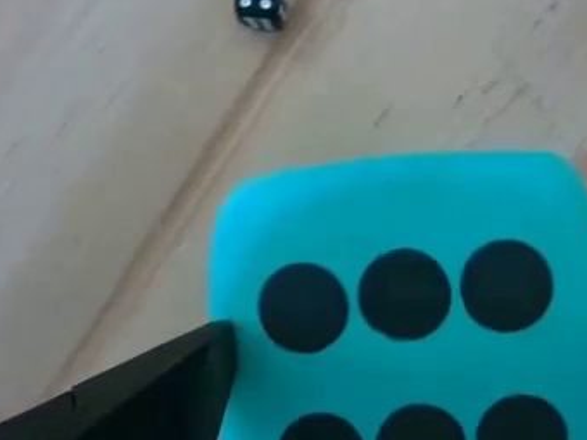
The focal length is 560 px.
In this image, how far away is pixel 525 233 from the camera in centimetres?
9.8

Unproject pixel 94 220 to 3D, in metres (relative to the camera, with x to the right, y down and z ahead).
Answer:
(-0.064, 0.000, 0.195)

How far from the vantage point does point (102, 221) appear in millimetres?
194

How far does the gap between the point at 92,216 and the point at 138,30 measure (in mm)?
62

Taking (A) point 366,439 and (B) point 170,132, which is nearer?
(A) point 366,439

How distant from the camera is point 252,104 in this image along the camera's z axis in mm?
186

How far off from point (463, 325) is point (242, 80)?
118 millimetres

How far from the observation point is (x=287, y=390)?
0.106 metres

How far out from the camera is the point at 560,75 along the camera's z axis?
0.562ft

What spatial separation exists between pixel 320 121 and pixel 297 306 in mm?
91

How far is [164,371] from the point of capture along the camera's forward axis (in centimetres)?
8.5

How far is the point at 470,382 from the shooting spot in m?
0.099

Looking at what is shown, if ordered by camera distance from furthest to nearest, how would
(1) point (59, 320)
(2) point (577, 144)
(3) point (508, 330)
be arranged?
1. (1) point (59, 320)
2. (2) point (577, 144)
3. (3) point (508, 330)

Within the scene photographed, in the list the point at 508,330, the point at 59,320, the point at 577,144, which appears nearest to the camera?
the point at 508,330

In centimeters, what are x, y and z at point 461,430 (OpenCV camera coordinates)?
(3.1, 3.9, 9.9)

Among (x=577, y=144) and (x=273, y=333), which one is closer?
(x=273, y=333)

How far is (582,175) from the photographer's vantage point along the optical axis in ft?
0.560

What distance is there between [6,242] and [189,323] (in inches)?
2.56

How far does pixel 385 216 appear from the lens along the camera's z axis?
0.104 m

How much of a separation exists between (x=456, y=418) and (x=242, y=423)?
4.1 cm

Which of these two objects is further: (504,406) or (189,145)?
(189,145)

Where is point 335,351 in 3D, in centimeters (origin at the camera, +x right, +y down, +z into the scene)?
(0.8, 2.5, 10.4)

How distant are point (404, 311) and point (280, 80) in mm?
106
